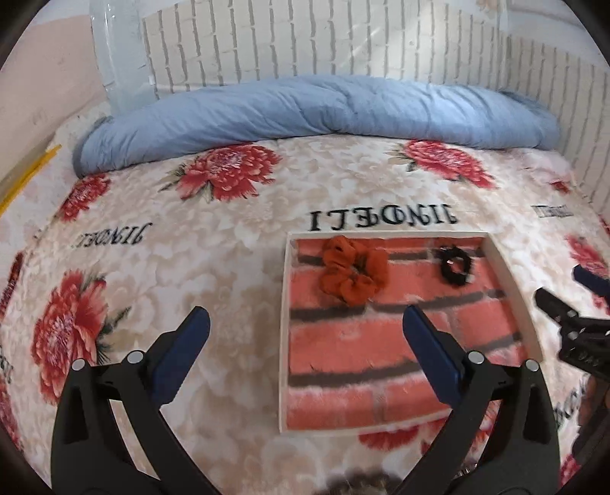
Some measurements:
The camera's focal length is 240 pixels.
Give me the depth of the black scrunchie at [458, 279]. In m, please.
0.276 meters
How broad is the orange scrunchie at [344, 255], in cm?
8.0 centimeters
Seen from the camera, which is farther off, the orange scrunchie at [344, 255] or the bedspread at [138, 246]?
the bedspread
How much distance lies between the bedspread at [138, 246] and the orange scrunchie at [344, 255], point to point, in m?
0.358 meters
